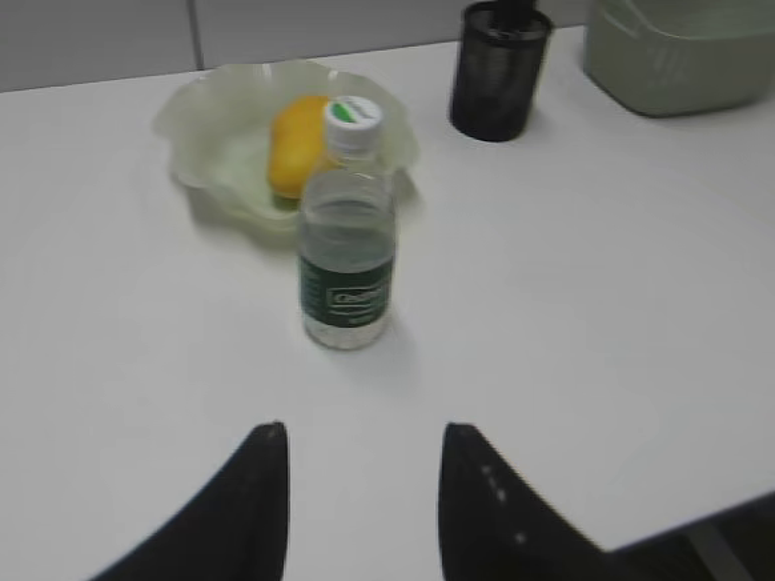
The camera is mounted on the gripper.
**Give the along-axis distance from the fingertip plane to the bottle @ (345, 233).**
26.1 cm

**What's the lateral misalignment of the bottle @ (345, 233) relative to the jaws?**
left 0.6 cm

